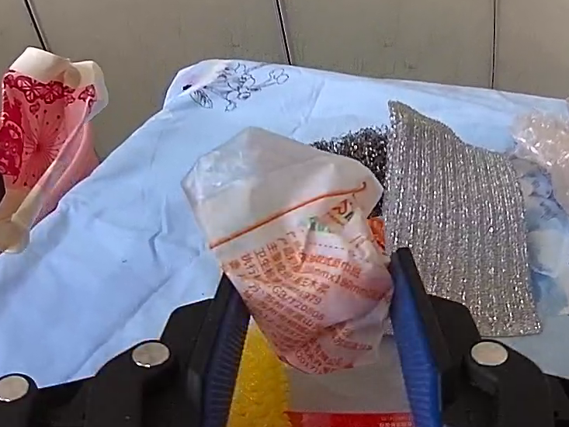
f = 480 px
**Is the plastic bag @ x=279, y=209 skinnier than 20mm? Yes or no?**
No

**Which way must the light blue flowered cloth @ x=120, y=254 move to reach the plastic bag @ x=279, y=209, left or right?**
right

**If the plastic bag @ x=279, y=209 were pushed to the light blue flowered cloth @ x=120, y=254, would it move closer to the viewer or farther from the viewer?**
farther

